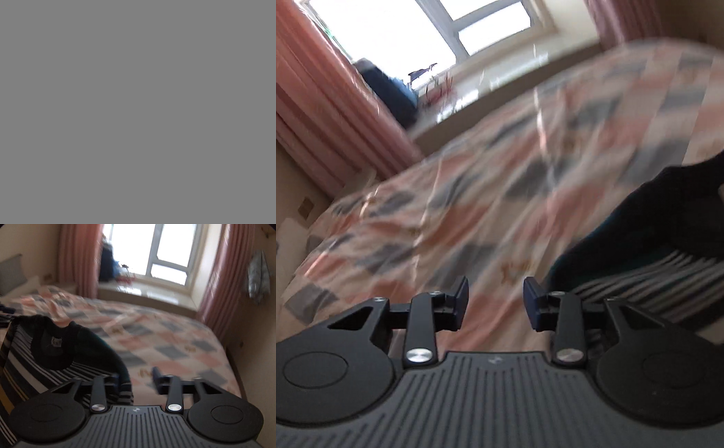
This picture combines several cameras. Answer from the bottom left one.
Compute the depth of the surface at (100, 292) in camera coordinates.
Somewhere near 1658 mm.
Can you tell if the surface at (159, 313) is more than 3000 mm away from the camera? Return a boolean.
false
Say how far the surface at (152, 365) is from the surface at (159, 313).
About 584 mm apart.
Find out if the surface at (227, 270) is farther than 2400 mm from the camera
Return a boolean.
false
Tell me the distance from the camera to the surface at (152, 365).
The depth is 614 mm.
